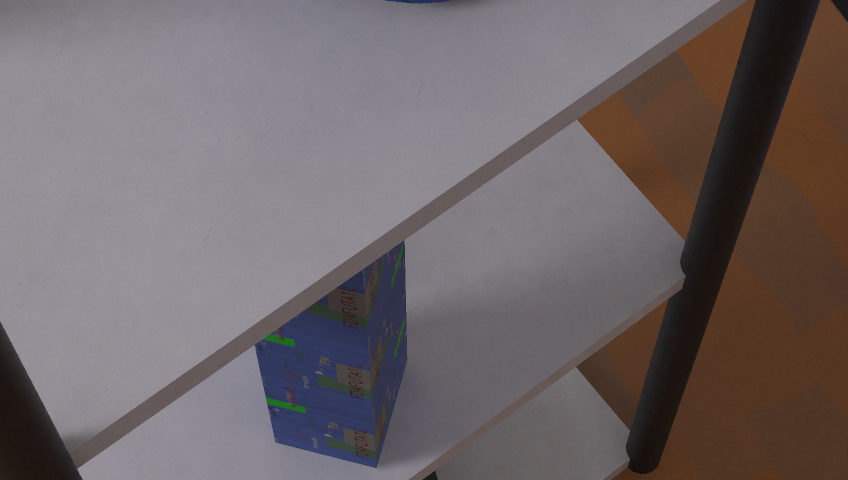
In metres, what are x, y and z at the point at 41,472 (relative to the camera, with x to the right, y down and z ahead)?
(-0.093, 0.056, 0.500)

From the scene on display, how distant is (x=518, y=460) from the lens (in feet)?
3.36

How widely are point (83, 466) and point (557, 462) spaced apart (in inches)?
12.44

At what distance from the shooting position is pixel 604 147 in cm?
110.7

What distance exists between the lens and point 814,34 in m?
1.14

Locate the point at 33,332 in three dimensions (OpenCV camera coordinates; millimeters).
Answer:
(-103, 24, 542)

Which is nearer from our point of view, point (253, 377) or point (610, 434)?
point (253, 377)

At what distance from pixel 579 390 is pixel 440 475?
0.272 ft

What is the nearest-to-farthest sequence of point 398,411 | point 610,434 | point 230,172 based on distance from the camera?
1. point 230,172
2. point 398,411
3. point 610,434

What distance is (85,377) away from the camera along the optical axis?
53.7 cm

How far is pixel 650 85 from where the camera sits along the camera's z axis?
3.682 ft

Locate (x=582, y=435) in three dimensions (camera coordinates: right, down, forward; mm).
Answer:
(79, 98, 1029)

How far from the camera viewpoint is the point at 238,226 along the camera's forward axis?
55.5 centimetres

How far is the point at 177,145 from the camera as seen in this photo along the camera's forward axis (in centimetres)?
56.4

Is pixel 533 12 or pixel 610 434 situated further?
pixel 610 434

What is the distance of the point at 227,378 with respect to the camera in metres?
0.79

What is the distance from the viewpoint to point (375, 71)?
573 millimetres

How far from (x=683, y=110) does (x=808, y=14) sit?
50.3 centimetres

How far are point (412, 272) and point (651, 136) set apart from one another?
0.34 m

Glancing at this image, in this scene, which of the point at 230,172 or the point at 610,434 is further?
the point at 610,434

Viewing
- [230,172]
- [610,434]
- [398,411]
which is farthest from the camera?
[610,434]

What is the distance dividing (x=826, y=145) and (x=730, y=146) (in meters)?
0.43

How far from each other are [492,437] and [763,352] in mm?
150
